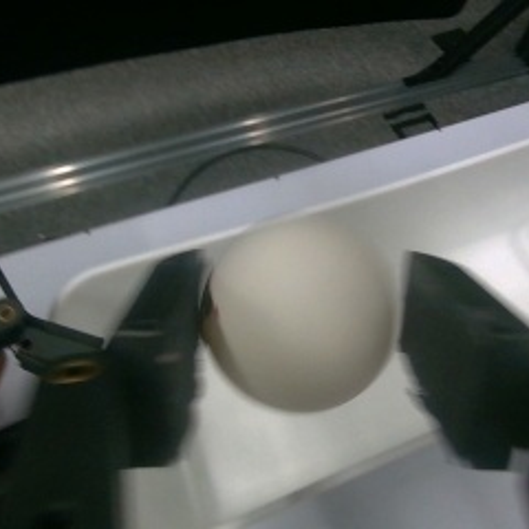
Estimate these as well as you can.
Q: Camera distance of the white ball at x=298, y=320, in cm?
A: approx. 8.5 centimeters
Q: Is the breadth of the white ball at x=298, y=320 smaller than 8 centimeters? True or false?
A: true
